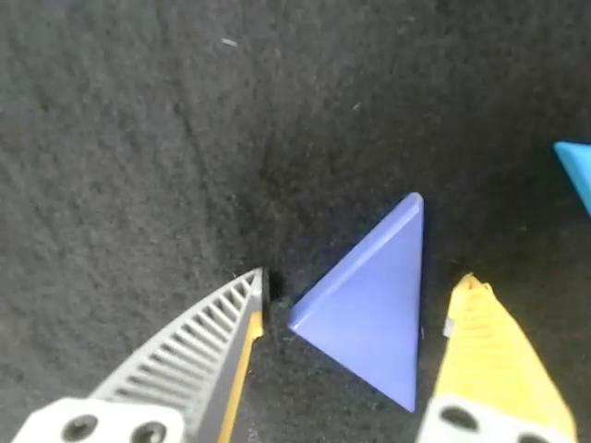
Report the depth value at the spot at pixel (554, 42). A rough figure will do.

Approximately 8 cm.

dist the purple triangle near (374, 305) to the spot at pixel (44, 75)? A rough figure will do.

Somewhere around 9 cm.

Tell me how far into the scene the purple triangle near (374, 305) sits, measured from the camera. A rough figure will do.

Its depth is about 10 cm.

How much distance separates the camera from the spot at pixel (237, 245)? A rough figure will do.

10 cm, roughly.

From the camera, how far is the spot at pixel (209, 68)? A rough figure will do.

It's about 8 cm away.

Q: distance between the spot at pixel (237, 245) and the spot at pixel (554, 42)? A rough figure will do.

Around 8 cm.

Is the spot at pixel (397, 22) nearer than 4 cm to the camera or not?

No

